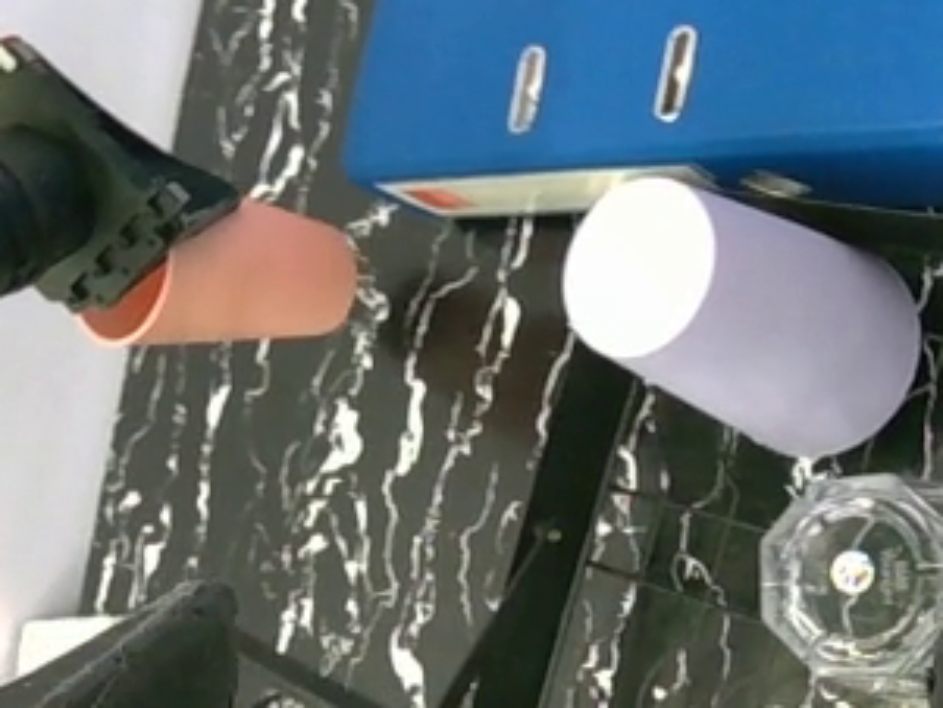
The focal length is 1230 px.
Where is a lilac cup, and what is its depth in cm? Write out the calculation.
Pixel: (747, 314)
Edge pixels: (700, 407), (784, 218)
Size in pixels = sqrt((784 - 700)**2 + (407 - 218)**2) = 207 px
Real size ~ 7.0 cm
Depth = focal length * real size / size in pixels = 1230 * 7.0 / 207 = 41.6 cm
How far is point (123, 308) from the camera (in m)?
0.55
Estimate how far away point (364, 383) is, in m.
0.70
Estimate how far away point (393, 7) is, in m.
0.61
